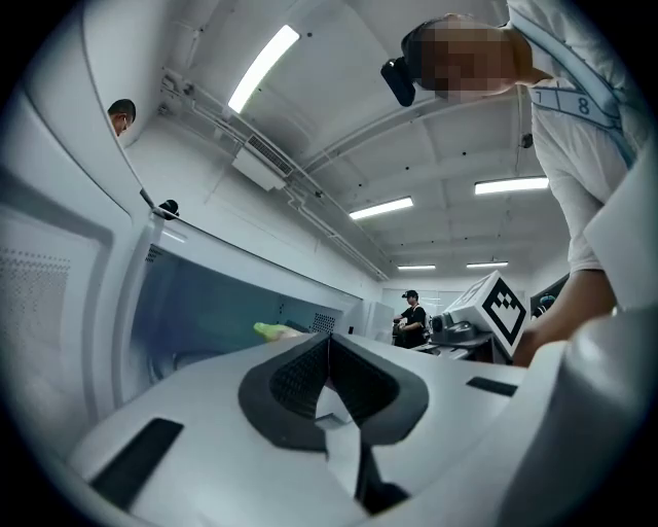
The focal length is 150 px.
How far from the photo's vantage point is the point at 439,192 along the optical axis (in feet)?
8.96

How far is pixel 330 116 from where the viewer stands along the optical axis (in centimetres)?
176.5

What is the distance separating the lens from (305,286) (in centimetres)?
21.8

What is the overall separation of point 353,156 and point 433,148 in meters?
1.39

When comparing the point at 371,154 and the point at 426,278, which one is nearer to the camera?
the point at 371,154

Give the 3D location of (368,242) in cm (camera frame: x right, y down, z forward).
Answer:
(136.3, -64.5, 528.3)

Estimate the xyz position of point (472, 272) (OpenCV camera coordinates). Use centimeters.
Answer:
(485.0, 38.6, 416.2)

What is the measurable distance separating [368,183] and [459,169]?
1.80m

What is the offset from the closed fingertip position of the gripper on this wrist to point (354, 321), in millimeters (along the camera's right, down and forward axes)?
(39, 63, 173)

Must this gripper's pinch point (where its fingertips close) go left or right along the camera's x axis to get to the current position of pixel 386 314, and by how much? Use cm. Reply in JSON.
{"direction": "right", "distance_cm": 11.1}

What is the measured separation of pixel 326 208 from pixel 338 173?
3.221 ft

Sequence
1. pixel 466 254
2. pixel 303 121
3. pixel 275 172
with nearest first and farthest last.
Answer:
pixel 303 121, pixel 275 172, pixel 466 254

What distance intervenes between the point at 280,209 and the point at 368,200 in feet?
6.80

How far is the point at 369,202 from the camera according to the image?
11.826 feet

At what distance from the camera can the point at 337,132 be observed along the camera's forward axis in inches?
77.93

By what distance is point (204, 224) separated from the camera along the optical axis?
2125 millimetres

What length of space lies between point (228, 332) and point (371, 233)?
4.94 m

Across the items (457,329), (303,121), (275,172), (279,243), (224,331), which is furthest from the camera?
(279,243)

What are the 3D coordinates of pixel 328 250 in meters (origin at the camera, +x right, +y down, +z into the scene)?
(-0.026, -0.285, 4.269)

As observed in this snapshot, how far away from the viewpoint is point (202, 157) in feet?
6.37

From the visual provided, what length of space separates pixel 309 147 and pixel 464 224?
4.15 metres

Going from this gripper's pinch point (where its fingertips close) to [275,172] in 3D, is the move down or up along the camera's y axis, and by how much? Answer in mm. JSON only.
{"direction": "up", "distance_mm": 1572}

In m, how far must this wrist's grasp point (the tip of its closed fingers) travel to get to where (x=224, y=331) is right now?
0.40

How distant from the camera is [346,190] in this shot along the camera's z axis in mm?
3414

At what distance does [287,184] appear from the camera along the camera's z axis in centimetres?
270.7

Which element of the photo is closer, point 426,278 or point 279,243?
point 279,243

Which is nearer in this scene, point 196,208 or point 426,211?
point 196,208
